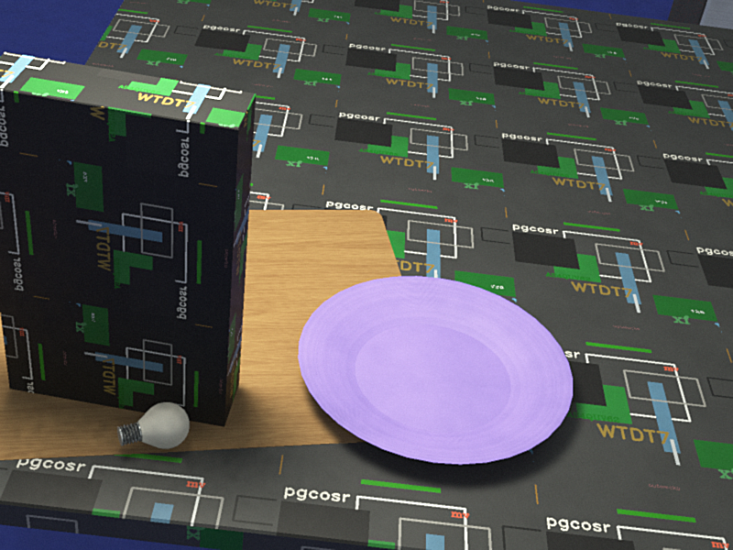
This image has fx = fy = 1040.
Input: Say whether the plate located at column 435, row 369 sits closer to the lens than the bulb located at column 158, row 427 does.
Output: No.
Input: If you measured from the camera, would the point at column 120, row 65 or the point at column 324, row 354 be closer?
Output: The point at column 324, row 354.
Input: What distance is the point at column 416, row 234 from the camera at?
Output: About 118.4 cm.
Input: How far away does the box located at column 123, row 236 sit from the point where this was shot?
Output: About 80.0 cm.
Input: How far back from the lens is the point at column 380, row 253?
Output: About 114.5 cm.
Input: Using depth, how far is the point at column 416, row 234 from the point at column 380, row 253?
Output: About 6.1 cm.
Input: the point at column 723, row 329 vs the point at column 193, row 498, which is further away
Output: The point at column 723, row 329.
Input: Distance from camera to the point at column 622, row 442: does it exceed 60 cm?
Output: Yes.
